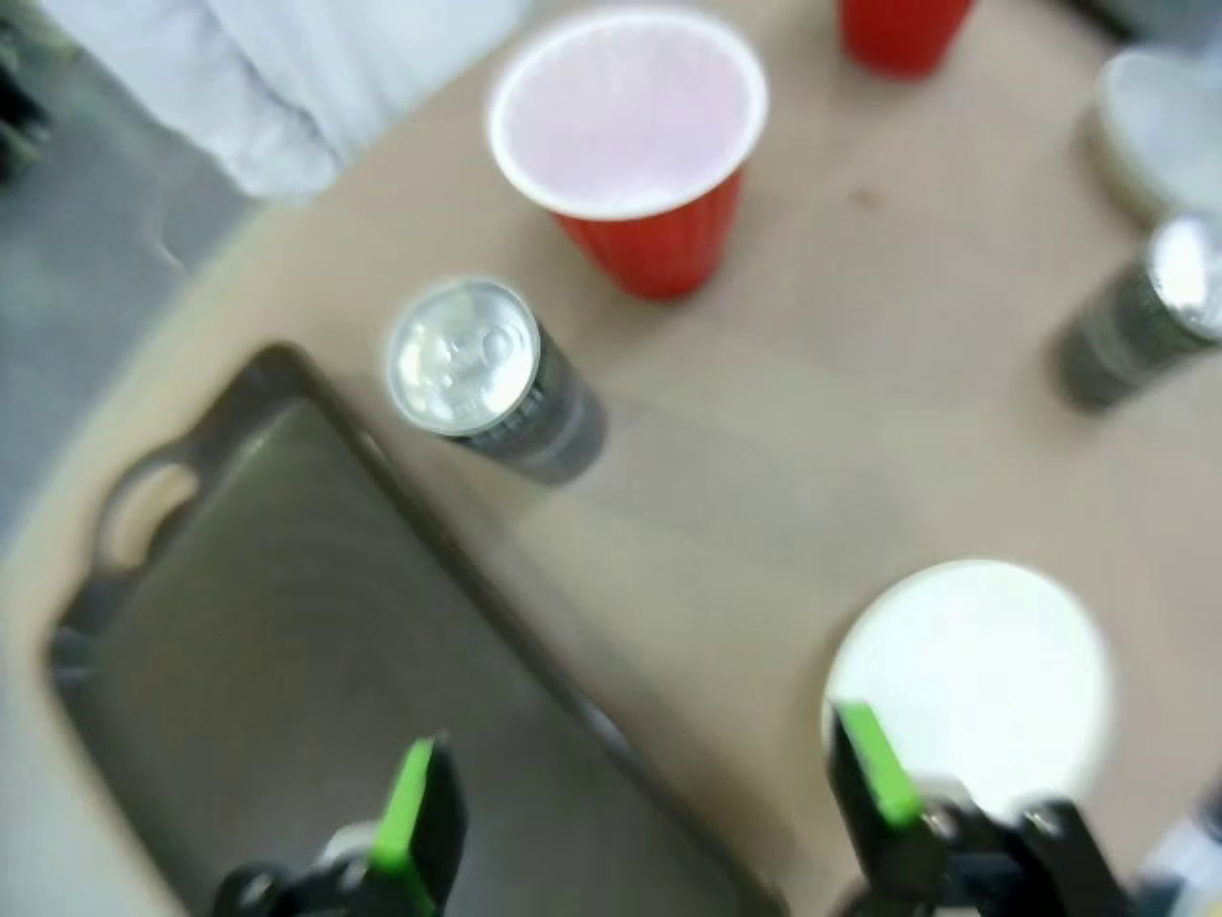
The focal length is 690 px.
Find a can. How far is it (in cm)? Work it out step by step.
Pixel: (478, 373)
Opposite edges: (472, 448), (532, 312)
Apparent size = √((532 − 472)² + (448 − 312)²) = 149 px
Actual size ≈ 4.6 cm
Distance = focal length × actual size ÷ apparent size = 690 × 4.6 ÷ 149 = 21.3 cm
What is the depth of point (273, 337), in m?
0.354
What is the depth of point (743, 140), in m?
0.208
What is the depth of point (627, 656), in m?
0.293
